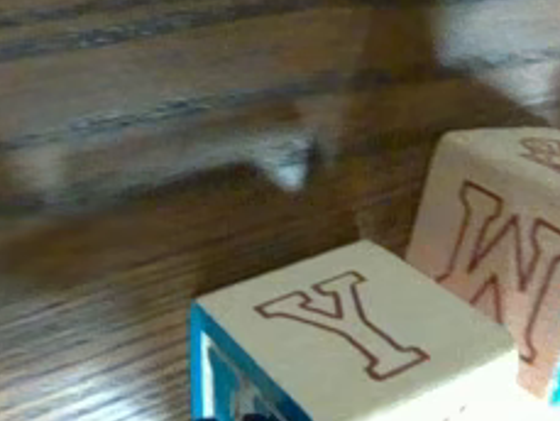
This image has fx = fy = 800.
Estimate the distance from the camera to pixel (28,150). (Unit: cm)
8.5
Depth reading at pixel (399,346), in cm?
9.8
How far is pixel (245,395) from me, looking through this camera, in cm?
9.9
